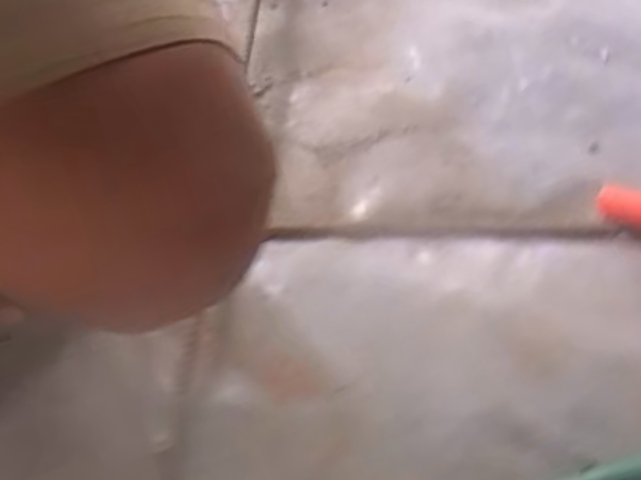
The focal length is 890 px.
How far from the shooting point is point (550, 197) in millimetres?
660

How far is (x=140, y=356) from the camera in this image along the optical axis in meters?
0.583

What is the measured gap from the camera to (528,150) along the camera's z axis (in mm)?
684

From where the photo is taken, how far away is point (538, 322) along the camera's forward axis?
59.5cm

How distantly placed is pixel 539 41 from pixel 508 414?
1.124 ft

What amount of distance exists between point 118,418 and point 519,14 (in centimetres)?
47.3

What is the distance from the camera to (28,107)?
0.267m

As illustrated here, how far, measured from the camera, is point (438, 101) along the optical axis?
0.716 metres

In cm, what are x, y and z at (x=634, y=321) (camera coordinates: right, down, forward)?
(20.9, 5.4, 59.1)

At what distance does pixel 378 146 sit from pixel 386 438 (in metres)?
0.246

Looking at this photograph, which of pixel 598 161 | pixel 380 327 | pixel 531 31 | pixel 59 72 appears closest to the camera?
pixel 59 72

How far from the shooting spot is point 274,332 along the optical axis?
599 millimetres

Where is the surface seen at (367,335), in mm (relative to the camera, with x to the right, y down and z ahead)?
(31, 63, 591)

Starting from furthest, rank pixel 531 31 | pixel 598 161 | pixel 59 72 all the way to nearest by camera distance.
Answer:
1. pixel 531 31
2. pixel 598 161
3. pixel 59 72

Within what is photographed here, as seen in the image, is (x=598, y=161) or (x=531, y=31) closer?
(x=598, y=161)

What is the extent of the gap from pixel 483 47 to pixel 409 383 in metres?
0.321

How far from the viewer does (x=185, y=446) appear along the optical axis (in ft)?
1.804

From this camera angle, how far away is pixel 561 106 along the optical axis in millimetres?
698

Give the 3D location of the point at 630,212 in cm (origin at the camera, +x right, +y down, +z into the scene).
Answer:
(22.2, -2.0, 63.4)

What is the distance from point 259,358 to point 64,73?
1.130 ft

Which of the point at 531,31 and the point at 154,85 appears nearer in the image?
the point at 154,85
